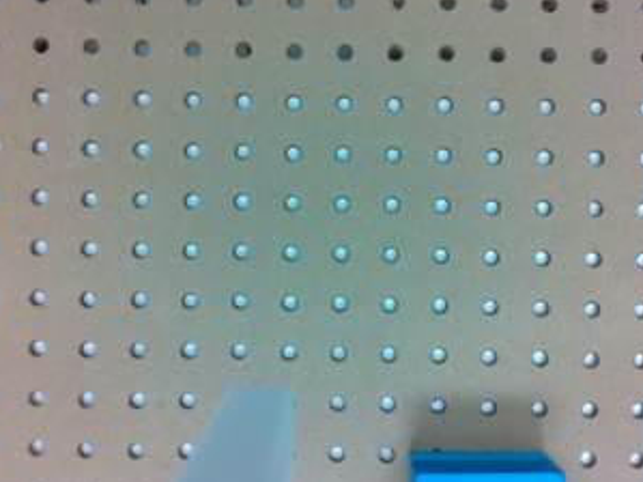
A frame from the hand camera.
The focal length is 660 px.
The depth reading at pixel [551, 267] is 33.5 cm.
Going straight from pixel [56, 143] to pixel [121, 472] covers 17.0 cm.
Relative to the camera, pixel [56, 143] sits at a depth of 33.7 cm.
